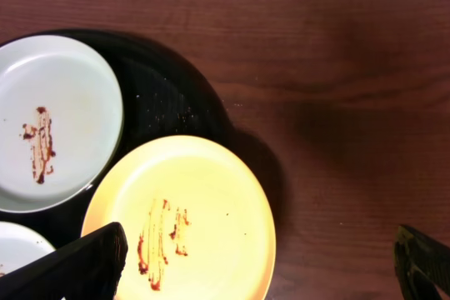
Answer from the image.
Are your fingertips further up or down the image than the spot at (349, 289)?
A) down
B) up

B)

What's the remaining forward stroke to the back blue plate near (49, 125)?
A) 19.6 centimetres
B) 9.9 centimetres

A)

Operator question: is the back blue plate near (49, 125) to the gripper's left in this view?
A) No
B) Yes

B)

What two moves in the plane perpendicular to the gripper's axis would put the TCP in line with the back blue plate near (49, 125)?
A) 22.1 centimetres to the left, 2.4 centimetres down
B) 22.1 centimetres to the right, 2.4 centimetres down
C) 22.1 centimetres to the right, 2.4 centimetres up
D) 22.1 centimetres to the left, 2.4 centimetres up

A)

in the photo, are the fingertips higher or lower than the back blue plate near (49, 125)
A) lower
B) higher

A)

